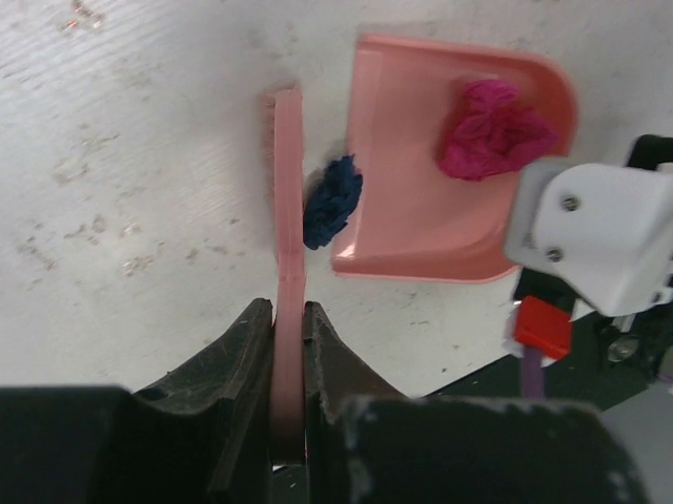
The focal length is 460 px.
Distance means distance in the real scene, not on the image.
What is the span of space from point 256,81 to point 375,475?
0.242 meters

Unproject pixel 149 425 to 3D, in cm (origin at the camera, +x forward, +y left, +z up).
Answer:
(3.8, 1.6, -1.5)

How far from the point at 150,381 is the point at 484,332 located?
0.262m

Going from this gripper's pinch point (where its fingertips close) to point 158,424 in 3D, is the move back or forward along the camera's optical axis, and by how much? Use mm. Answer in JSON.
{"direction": "back", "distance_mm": 109}

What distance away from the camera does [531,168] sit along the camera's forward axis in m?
0.176

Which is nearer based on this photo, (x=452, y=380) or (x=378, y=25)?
(x=378, y=25)

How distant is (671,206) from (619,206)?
0.062ft

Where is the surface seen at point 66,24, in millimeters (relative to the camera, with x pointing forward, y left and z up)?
(206, 127, 108)

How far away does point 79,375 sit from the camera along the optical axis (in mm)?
291

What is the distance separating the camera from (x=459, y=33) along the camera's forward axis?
0.262 meters

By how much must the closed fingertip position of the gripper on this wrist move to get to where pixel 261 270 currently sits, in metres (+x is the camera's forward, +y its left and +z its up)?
(0.146, 0.034, 0.007)

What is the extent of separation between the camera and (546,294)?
7.15 inches

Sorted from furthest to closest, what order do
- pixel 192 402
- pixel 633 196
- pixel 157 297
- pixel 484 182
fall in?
1. pixel 484 182
2. pixel 157 297
3. pixel 633 196
4. pixel 192 402

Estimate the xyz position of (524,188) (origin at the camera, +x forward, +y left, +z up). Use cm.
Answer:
(17.8, -7.1, 2.4)

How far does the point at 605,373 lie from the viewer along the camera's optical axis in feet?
1.465

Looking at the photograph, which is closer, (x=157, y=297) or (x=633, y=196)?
(x=633, y=196)

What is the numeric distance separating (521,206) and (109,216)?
0.697ft

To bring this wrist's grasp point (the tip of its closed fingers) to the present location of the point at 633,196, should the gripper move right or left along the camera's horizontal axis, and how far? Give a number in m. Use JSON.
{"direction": "right", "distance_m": 0.114}

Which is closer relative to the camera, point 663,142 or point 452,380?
point 663,142

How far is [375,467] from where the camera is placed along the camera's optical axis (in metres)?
0.030

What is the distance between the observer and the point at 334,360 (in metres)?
0.090

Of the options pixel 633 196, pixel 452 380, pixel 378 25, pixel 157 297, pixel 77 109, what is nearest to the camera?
pixel 633 196

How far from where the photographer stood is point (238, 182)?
0.264m

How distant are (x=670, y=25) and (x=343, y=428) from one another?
1.220ft

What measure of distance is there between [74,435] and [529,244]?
178 millimetres

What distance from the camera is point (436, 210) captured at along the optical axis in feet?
1.018

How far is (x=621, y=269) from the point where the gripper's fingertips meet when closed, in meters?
0.116
